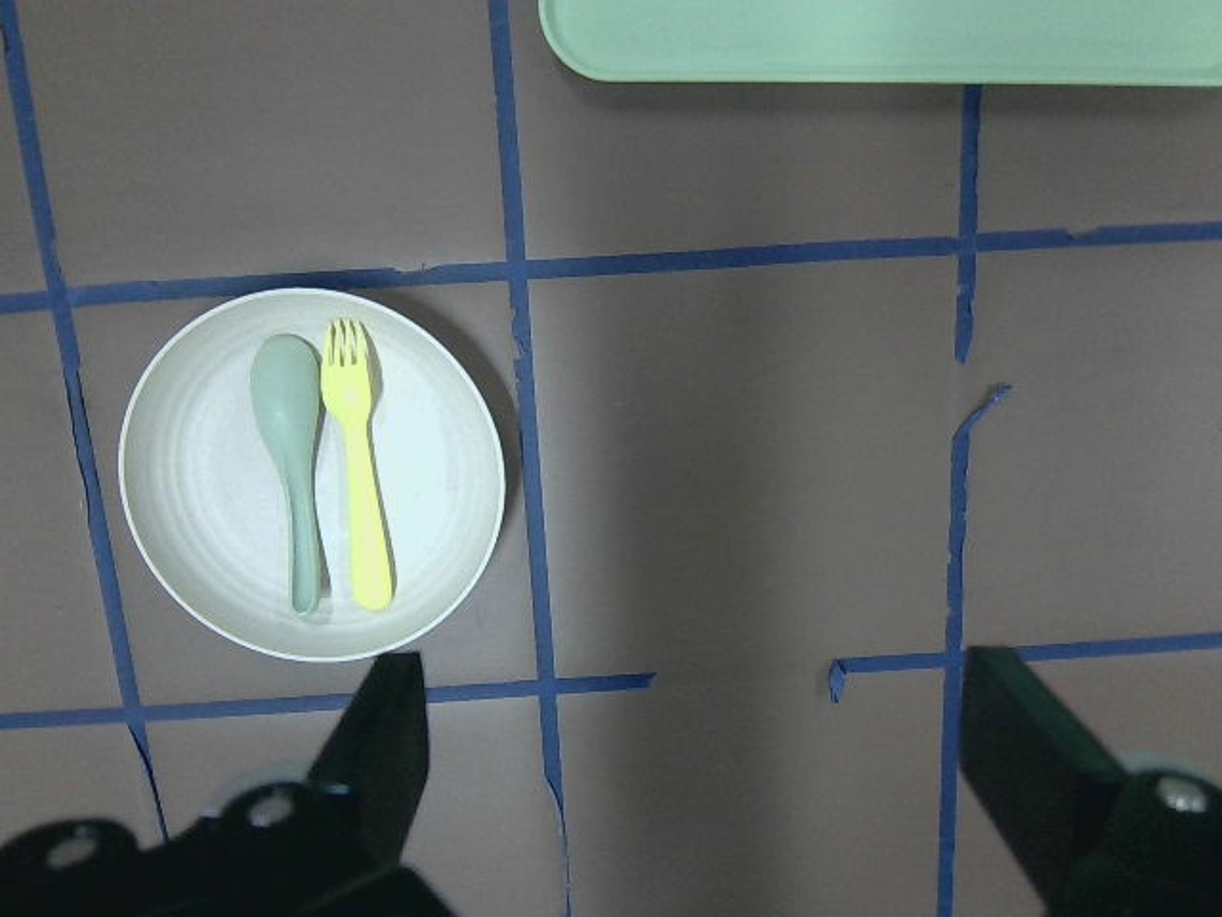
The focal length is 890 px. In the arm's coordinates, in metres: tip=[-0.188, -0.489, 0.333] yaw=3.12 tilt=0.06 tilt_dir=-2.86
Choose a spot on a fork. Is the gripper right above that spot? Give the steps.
Fork: at (346, 362)
Going straight down, the gripper lands at: (628, 413)
Gap right in the image ≈ -0.145 m
Gap up in the image ≈ 0.032 m
Image right, in the arm's axes = (cos(yaw), sin(yaw)) = (cos(3.12), sin(3.12)) = (-1.000, 0.022)
Image up, in the arm's axes = (-sin(yaw), cos(yaw)) = (-0.022, -1.000)
Move = gap right × image right + gap up × image up = -0.145 × (-1.000, 0.022) + 0.032 × (-0.022, -1.000) = (0.144, -0.035) m
Target = tip + move = (-0.188, -0.489) + (0.144, -0.035) = (-0.044, -0.524) m
Distance to move = √(0.144² + (-0.035)²) = 0.148 m
Lined up (within 0.02 m)? 0.148 ≥ 0.02, so no
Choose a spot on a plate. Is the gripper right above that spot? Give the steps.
Plate: at (205, 511)
Going straight down, the gripper lands at: (628, 413)
Gap right in the image ≈ -0.231 m
Gap up in the image ≈ -0.048 m
Image right, in the arm's axes = (cos(yaw), sin(yaw)) = (cos(3.12), sin(3.12)) = (-1.000, 0.022)
Image up, in the arm's axes = (-sin(yaw), cos(yaw)) = (-0.022, -1.000)
Move = gap right × image right + gap up × image up = -0.231 × (-1.000, 0.022) + (-0.048) × (-0.022, -1.000) = (0.232, 0.043) m
Target = tip + move = (-0.188, -0.489) + (0.232, 0.043) = (0.044, -0.446) m
Distance to move = √(0.232² + 0.043²) = 0.236 m
Lined up (within 0.02 m)? 0.236 ≥ 0.02, so no
